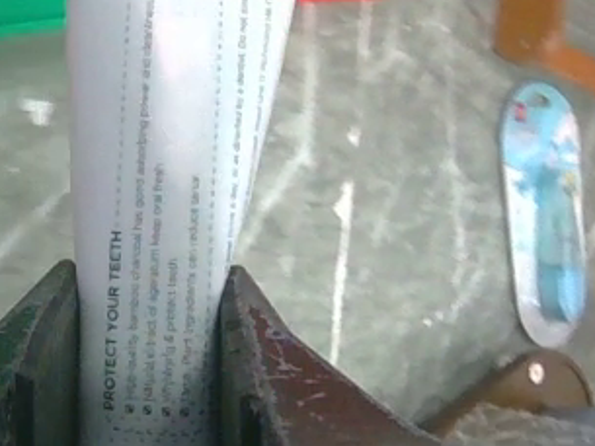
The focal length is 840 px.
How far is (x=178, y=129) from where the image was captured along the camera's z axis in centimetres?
11.9

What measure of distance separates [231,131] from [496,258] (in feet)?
1.420

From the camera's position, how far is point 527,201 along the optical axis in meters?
0.548

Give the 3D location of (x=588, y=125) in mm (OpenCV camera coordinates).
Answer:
(194, -67, 596)

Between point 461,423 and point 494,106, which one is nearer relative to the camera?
point 461,423

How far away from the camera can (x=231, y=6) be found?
12.0 cm

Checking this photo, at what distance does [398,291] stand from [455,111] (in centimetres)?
11.3

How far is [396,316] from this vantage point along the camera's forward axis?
1.573ft

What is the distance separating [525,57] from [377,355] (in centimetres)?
20.0

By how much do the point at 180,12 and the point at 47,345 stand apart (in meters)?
0.051

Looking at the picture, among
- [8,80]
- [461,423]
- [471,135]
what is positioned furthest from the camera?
[471,135]

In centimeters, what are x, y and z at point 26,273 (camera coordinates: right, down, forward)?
(-11.2, 2.1, 33.9)

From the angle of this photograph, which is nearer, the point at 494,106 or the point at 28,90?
the point at 28,90

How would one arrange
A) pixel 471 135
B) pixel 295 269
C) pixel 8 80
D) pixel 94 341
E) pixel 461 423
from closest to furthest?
pixel 94 341 < pixel 8 80 < pixel 295 269 < pixel 461 423 < pixel 471 135

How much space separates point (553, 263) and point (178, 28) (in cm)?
47.1

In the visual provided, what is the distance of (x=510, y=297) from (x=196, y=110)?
0.450 metres

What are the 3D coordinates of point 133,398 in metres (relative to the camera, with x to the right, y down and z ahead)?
(-0.024, 0.025, 0.121)

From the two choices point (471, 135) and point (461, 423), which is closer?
point (461, 423)

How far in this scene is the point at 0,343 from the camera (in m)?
0.098

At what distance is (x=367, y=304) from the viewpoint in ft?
1.524

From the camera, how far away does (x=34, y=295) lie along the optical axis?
0.393 feet

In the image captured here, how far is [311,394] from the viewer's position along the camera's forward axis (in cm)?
8.9

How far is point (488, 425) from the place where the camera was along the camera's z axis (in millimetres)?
470
